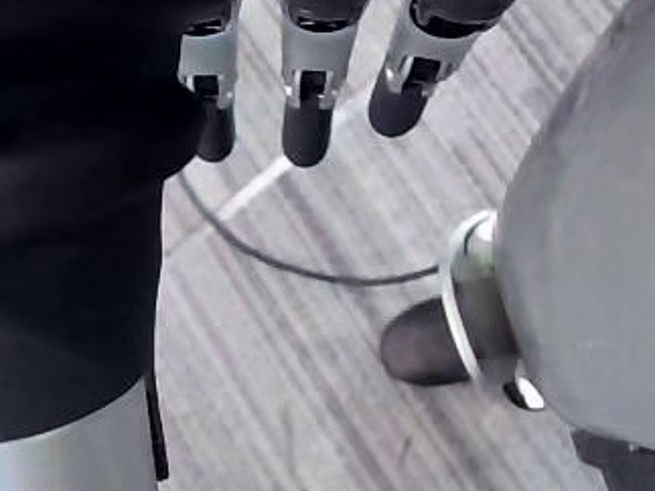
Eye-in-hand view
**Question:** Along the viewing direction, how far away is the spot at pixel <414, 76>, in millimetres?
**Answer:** approximately 153 mm

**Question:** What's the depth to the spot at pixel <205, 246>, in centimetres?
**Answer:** approximately 58.0 cm

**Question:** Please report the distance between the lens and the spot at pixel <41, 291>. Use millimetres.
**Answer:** approximately 57 mm

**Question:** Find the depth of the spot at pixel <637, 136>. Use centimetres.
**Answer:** approximately 11.9 cm

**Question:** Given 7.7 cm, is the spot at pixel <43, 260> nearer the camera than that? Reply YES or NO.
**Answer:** YES

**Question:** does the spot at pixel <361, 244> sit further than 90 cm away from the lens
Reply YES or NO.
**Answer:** NO

